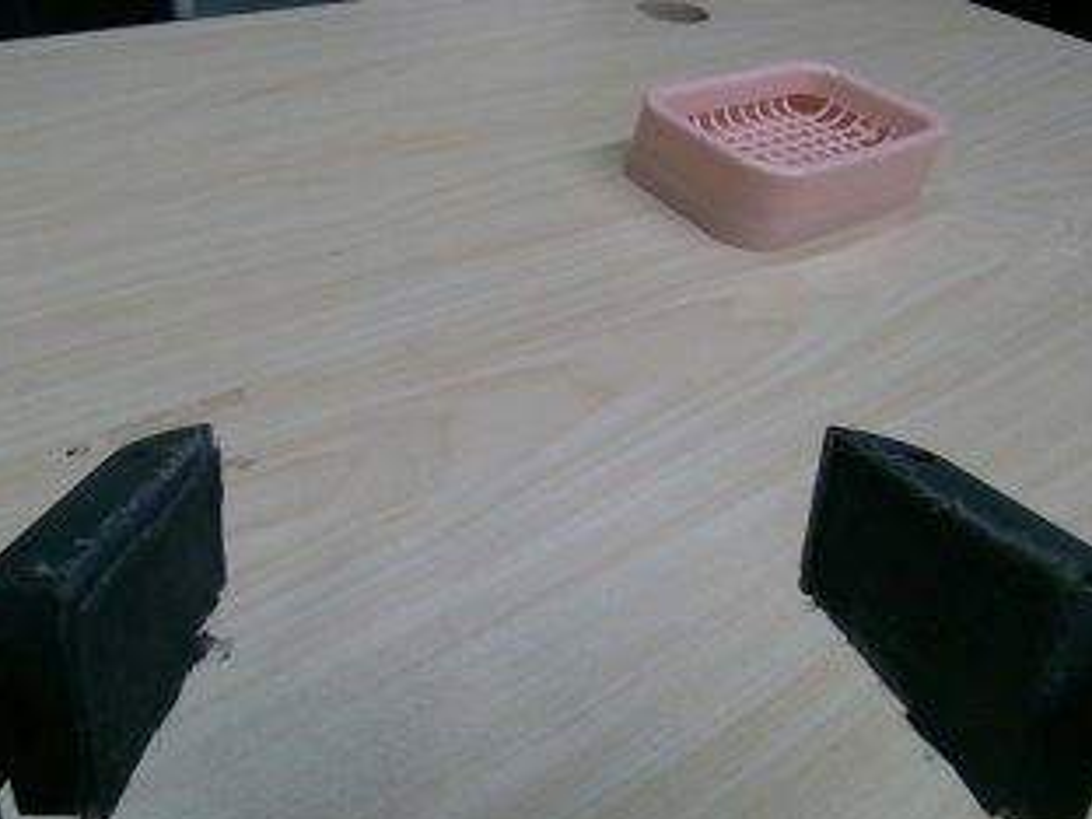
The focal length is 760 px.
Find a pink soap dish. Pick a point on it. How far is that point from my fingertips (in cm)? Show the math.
Where the fingertips would meet: at (513, 470), depth ≈ 11.4 cm
Pink soap dish: at (806, 173), depth ≈ 28.4 cm
Forward = object depth - fingertip depth = 28.4 - 11.4 = 17.0 cm
Right of the fingertips ≈ 12.5 cm
Down from the fingertips ≈ -10.0 cm
Straight-line distance = √(forward² + right² + down²) = √(17.0² + 12.5² + (-10.0)²) = 23.4 cm
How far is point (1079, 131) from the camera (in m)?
0.414
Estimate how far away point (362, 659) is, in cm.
17.4
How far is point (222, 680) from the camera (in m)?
0.168
